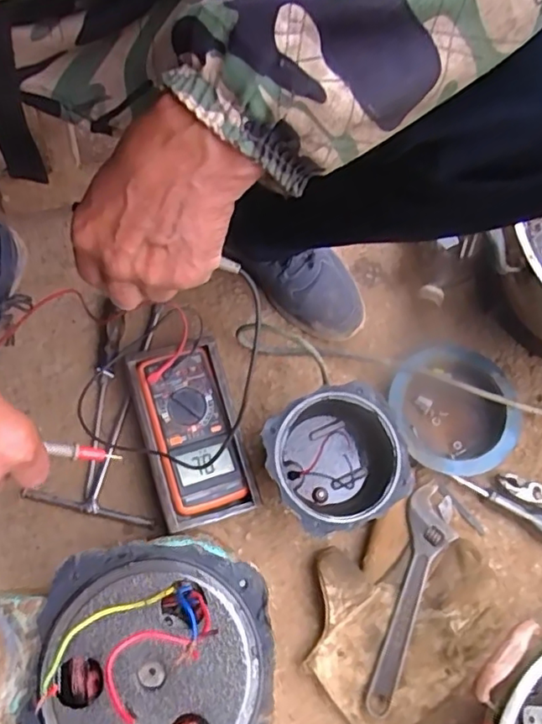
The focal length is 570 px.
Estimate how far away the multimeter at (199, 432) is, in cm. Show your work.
Edge pixels: (166, 346), (216, 521)
Actual size ≈ 20.7 cm
Apparent size = √((216 − 166)² + (521 − 346)²) = 182 px
Depth = focal length × actual size / apparent size = 570 × 20.7 / 182 = 64.8 cm
